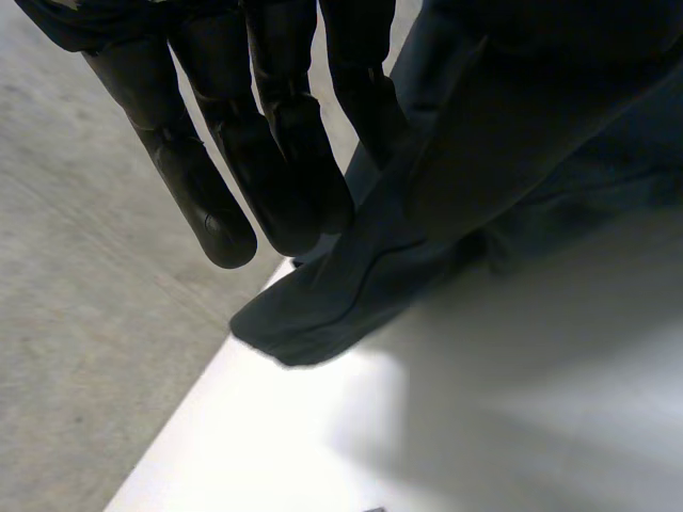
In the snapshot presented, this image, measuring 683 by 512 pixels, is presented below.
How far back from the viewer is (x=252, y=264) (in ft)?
2.24

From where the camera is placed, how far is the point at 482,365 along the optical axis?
257mm

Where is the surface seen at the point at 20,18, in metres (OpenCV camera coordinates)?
(-0.414, -0.311, 0.537)

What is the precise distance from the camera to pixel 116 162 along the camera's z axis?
0.58 metres

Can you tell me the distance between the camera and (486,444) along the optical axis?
0.22m

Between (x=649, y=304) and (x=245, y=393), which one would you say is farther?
(x=245, y=393)

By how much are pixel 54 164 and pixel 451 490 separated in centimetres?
59.8

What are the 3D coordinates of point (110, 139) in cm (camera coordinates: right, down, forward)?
(-32.5, -16.9, 58.2)

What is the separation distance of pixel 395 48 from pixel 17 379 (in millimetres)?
865

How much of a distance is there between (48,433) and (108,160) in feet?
1.20

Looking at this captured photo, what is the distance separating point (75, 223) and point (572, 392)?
59.6 centimetres

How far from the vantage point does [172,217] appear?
24.43 inches

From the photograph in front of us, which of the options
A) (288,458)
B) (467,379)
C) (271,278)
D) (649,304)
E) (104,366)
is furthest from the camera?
(271,278)

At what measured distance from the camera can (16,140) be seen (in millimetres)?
526

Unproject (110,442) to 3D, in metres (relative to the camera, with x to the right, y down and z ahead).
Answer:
(-0.313, 0.247, 0.560)

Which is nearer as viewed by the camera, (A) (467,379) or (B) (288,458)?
(A) (467,379)

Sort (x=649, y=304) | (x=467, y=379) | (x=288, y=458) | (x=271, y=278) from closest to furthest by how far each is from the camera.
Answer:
(x=649, y=304), (x=467, y=379), (x=288, y=458), (x=271, y=278)

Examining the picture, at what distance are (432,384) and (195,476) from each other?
11.39 inches

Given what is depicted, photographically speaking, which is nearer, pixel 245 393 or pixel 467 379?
pixel 467 379

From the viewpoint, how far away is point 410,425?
26.6cm

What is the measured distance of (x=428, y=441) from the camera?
249 millimetres

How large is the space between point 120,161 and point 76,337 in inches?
9.74

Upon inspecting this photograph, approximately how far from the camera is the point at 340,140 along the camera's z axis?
2.594ft
